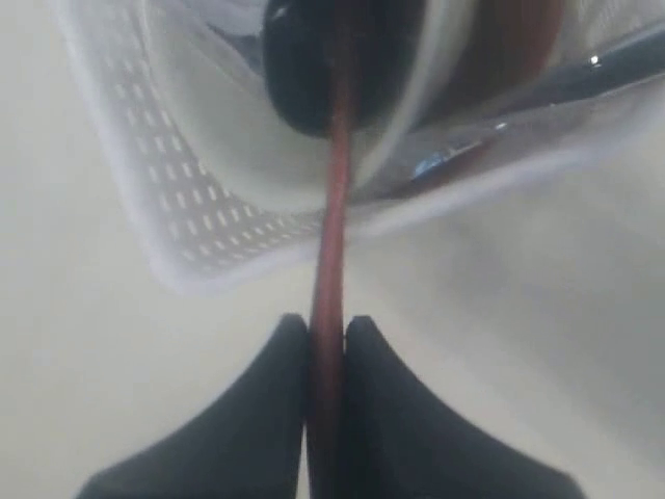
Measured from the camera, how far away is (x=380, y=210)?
0.431 ft

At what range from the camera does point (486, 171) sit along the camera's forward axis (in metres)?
0.12

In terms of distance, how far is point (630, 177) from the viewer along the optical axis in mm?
191

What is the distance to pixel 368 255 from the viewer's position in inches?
9.58

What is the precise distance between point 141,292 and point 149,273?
1.4cm

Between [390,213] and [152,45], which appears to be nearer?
[390,213]

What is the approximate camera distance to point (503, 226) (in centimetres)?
21.3

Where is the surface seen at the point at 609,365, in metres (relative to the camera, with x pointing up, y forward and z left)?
(-0.054, 0.201, -0.108)

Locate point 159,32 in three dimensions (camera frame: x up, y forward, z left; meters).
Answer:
(0.068, 0.181, 0.060)

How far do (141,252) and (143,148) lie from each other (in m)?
0.15

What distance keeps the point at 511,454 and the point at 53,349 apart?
1.240 ft

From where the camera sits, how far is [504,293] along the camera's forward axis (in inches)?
8.50

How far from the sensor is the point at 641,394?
0.20 metres

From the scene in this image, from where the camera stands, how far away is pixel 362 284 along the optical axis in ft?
0.81

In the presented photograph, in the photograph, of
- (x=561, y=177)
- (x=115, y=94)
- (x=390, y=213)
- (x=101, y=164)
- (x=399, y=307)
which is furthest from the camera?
(x=101, y=164)

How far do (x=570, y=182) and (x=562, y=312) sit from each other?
0.170ft

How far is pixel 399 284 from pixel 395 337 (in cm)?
2.6

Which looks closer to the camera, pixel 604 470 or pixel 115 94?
pixel 115 94

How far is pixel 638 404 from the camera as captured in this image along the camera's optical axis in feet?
0.65

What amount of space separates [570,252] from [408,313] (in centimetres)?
7.4

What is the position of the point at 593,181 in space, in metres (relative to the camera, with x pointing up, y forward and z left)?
(0.017, 0.196, -0.100)

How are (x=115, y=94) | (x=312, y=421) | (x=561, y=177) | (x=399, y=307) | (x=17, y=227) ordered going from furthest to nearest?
1. (x=17, y=227)
2. (x=399, y=307)
3. (x=561, y=177)
4. (x=115, y=94)
5. (x=312, y=421)

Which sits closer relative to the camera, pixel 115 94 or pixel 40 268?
pixel 115 94
